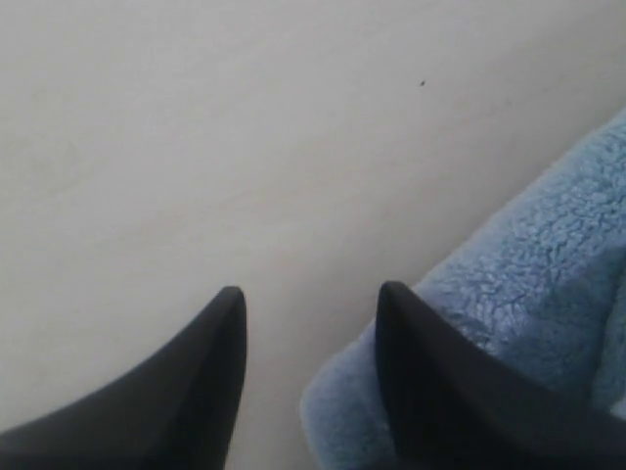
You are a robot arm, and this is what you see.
Q: Depth to the surface at (270, 202), please. A rough figure will do.
A: Approximately 6 inches.
Q: depth from camera for the surface at (540, 363)
A rough figure will do.
A: Approximately 5 inches.
Q: What's the length of the vector from the surface at (270, 202) to the surface at (279, 32)? A rough figure will do.
A: Roughly 2 inches in a straight line.
Q: Distance of the surface at (407, 335) from the lens? A rough figure will do.
A: Roughly 4 inches from the viewpoint.
Q: Quick one: depth of the surface at (585, 178)? A rough figure will do.
A: Estimated at 5 inches.
Q: Am I right that the surface at (321, 401) is closer to the camera than the surface at (279, 32), or not? Return a boolean.
A: True
Q: Compute the depth of the surface at (64, 41) in camera coordinates. A rough figure will do.
A: Its depth is about 7 inches.
